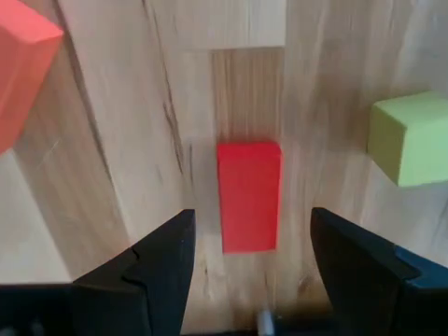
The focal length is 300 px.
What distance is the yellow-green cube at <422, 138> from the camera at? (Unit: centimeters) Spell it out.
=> twelve centimetres
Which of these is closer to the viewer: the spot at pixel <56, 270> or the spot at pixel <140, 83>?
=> the spot at pixel <140, 83>
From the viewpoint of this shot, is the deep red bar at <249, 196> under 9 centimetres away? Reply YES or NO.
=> NO
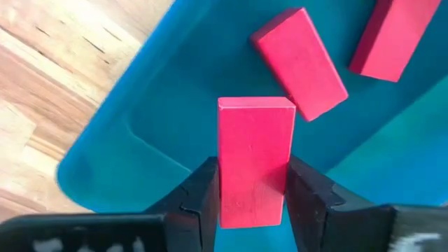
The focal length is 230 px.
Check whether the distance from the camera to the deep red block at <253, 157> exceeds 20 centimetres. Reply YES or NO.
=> NO
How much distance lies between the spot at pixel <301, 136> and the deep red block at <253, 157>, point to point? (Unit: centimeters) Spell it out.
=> eleven centimetres
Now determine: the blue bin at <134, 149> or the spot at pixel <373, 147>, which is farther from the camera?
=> the spot at pixel <373, 147>
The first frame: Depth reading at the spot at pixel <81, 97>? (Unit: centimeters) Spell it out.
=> fourteen centimetres
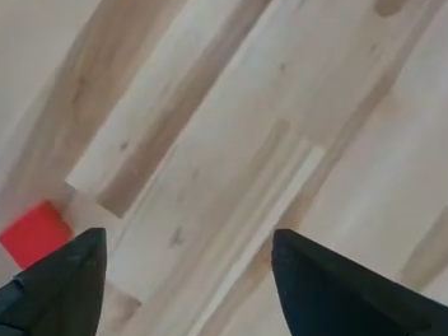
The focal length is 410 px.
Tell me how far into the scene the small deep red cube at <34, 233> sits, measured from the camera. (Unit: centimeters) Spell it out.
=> twenty-two centimetres
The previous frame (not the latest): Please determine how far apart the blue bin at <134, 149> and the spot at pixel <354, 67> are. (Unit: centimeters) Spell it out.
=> seventeen centimetres
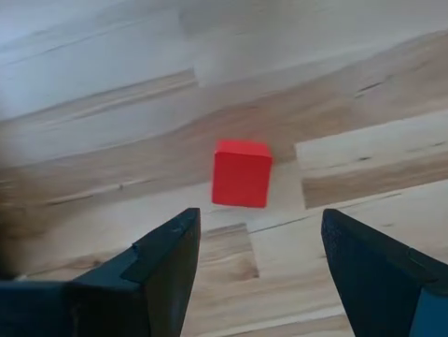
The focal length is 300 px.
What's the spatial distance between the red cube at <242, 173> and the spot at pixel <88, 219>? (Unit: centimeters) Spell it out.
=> eleven centimetres
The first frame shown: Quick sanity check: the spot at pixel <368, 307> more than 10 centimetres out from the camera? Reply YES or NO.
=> NO
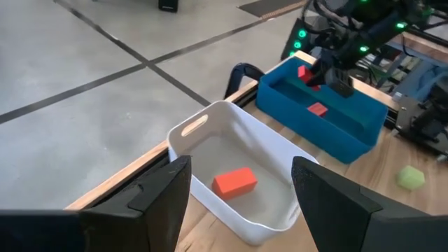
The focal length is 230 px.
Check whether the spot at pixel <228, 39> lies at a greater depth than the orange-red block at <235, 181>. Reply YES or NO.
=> YES
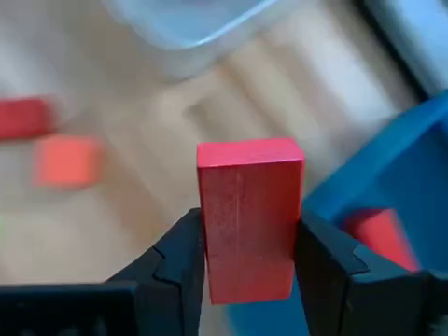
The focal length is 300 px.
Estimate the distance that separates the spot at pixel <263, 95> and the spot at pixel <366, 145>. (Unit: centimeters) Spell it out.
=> ten centimetres
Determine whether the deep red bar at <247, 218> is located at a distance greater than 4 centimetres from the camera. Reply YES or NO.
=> YES
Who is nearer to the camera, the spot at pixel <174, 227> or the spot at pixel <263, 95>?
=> the spot at pixel <174, 227>
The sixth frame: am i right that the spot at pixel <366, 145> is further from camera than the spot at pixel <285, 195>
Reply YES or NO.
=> YES
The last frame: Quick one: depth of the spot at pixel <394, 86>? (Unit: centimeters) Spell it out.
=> twenty-nine centimetres
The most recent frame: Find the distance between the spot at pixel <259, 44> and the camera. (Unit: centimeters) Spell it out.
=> twenty-six centimetres
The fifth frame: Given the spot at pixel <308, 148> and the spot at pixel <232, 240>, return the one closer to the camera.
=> the spot at pixel <232, 240>
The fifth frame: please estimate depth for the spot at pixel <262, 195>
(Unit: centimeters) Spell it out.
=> thirty-six centimetres
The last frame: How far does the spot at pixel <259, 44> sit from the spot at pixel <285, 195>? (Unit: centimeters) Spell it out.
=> twenty centimetres
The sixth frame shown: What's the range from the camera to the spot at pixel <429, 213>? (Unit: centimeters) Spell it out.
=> twenty-nine centimetres
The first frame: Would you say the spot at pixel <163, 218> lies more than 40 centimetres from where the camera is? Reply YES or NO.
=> NO
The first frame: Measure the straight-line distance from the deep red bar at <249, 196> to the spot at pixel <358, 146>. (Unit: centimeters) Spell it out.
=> six centimetres
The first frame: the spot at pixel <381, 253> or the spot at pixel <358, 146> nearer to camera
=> the spot at pixel <381, 253>
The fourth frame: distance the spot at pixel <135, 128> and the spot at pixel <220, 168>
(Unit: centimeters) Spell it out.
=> six centimetres
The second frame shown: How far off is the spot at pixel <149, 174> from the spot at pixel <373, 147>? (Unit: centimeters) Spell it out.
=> nineteen centimetres
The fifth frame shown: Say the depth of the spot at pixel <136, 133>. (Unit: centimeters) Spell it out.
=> one hundred forty-seven centimetres
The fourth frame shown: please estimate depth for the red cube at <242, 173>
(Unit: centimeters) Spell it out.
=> sixteen centimetres
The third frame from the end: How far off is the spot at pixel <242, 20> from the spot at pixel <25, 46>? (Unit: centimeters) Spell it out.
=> twelve centimetres
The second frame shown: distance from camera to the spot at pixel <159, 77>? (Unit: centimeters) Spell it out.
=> sixteen centimetres
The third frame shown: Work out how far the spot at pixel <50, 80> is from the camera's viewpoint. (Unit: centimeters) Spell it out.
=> twenty-four centimetres
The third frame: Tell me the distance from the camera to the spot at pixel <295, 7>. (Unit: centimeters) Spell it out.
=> twenty-seven centimetres
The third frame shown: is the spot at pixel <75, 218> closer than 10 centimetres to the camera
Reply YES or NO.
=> NO
